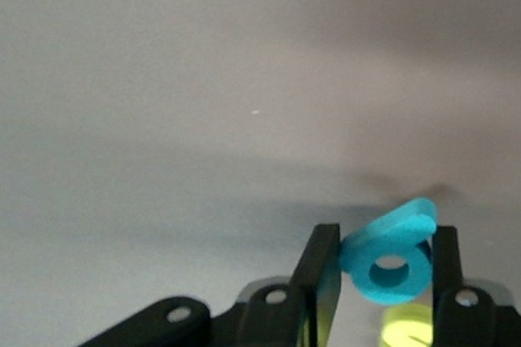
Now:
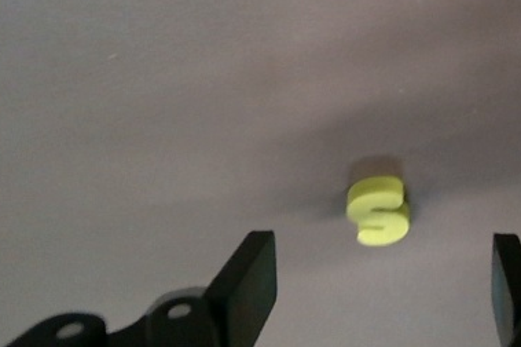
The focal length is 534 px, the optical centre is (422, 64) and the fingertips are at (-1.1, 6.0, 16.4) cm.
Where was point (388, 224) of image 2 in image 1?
out of view
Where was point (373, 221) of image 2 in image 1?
[402, 345]
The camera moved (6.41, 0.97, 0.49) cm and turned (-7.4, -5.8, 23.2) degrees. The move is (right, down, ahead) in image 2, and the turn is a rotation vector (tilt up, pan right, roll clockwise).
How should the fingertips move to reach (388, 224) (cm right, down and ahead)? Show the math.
Same point in image 1: out of view, so can't triangulate
Depth by eye ≈ 18.3 cm
Right of the camera = (x - centre x) · depth / focal length = (388 - 422) · 18.3 / 534 = -1.2 cm
Down from the camera = (y - centre y) · depth / focal length = (224 - 64) · 18.3 / 534 = 5.5 cm
From the fingertips = (right, down, depth) - fingertips = (-1.2, 5.5, 18.3) - (-1.1, 6.0, 16.4) = (-0.1, -0.5, 1.9) cm
Between the fingers? no
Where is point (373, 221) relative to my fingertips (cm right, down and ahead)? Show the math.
Same point in image 1: (402, 345)
Lens distortion: small
Corrected for the turn = (402, 345) rotated by (7.4, 5.8, -23.2) degrees = (548, 242)
Disparity in x = 548 - 373 = 175 px
Pixels from centre = 548 - 422 = 126 px
Depth = (focal length · move right - pixels from centre · move ahead) / disparity = (534 · 6.41 - 126 · 0.49) / 175 = (3422.94 - 61.74) / 175 = 3361.2 / 175 = 19.2 cm
Right of the camera = (x - centre x) · depth / focal length = (373 - 422) · 19.2 / 534 = -1.8 cm
Down from the camera = (y - centre y) · depth / focal length = (221 - 64) · 19.2 / 534 = 5.6 cm
From the fingertips = (right, down, depth) - fingertips = (-1.8, 5.6, 19.2) - (-1.1, 6.0, 16.4) = (-0.7, -0.4, 2.8) cm
Between the fingers? no
